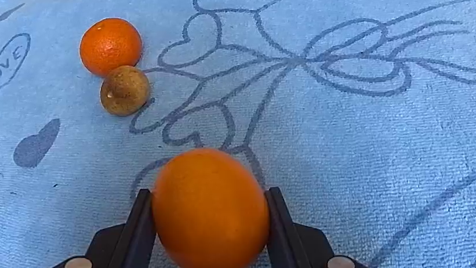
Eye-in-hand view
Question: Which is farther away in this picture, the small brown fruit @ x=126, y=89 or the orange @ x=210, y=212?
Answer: the small brown fruit

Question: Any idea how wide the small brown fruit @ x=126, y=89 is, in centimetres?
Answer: around 2.8 cm

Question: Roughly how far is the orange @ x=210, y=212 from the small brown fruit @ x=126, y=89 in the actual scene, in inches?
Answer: around 4.2 in

